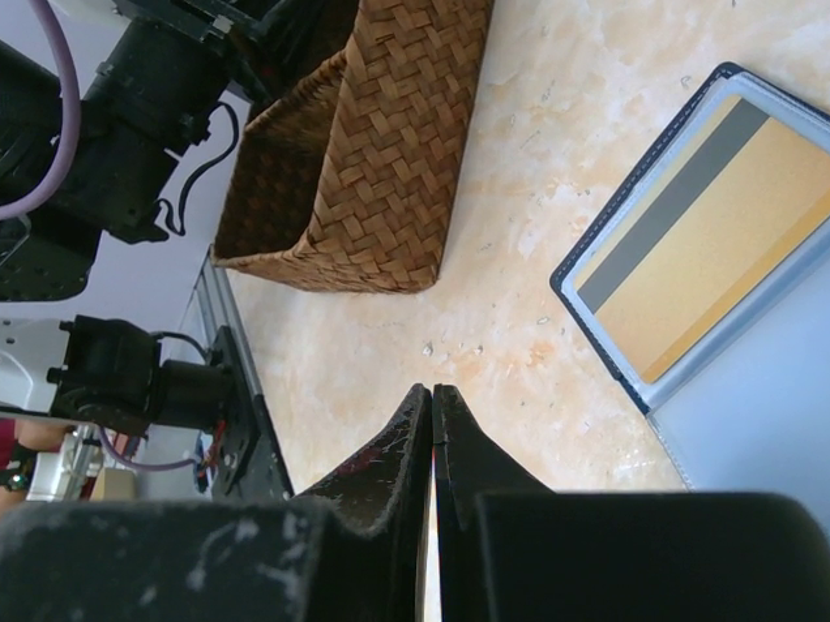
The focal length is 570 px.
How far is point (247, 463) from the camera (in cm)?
48.7
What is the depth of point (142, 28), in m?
0.297
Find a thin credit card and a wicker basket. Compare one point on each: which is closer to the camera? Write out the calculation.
Thin credit card: pixel (752, 185), depth ≈ 17.1 cm
Wicker basket: pixel (345, 181), depth ≈ 28.1 cm
Comparison: 17.1 < 28.1
Closer to the camera: thin credit card
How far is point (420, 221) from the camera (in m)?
0.311
